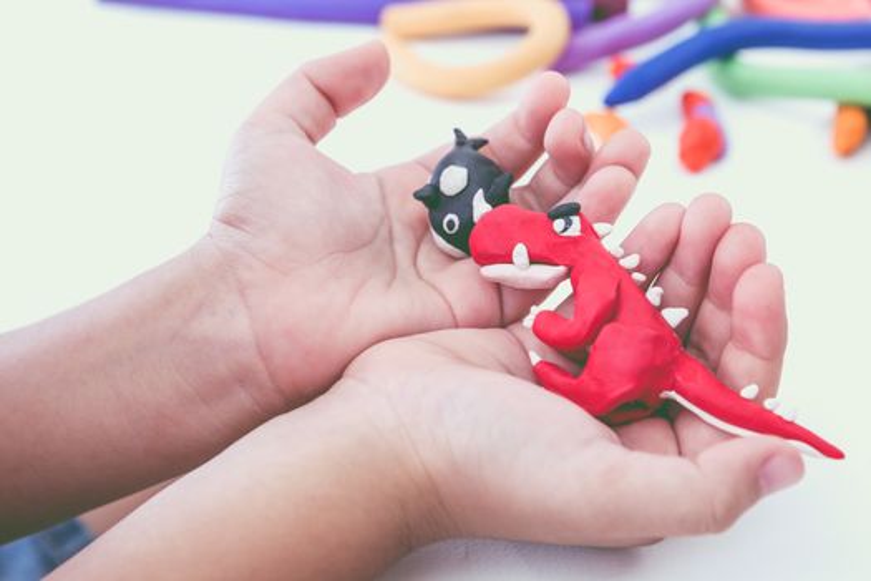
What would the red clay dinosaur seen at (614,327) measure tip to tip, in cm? ~9.9cm
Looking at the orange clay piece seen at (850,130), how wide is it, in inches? ~0.4in
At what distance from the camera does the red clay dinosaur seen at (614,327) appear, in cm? ~33.2cm
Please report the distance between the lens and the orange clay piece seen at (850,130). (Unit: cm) ~47.7cm
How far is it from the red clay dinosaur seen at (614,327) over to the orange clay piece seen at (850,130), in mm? ~182mm
